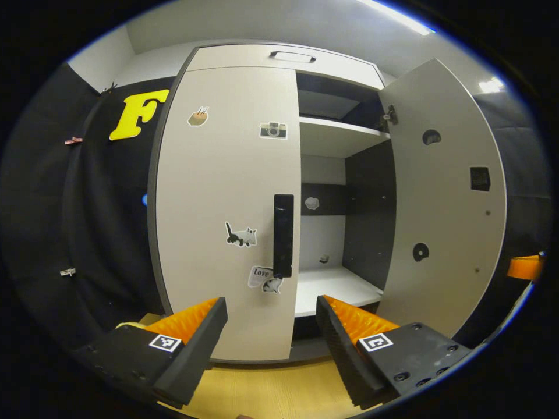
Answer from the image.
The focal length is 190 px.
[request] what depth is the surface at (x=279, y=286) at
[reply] About 312 millimetres from the camera.
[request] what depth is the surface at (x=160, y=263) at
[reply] About 270 millimetres from the camera.
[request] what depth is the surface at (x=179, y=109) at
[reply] About 264 millimetres from the camera.
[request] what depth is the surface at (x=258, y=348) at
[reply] About 317 millimetres from the camera.
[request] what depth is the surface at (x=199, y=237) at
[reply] About 283 millimetres from the camera.
